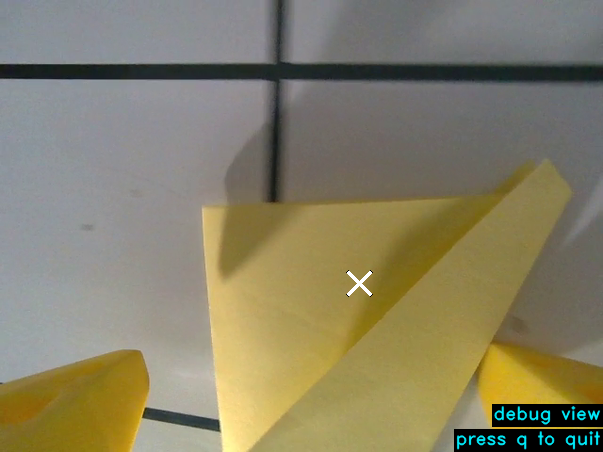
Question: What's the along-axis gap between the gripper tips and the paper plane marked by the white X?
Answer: 10 mm

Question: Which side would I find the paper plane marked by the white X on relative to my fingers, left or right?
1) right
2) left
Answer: 1

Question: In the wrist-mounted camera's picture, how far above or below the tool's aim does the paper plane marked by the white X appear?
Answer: 18 mm up

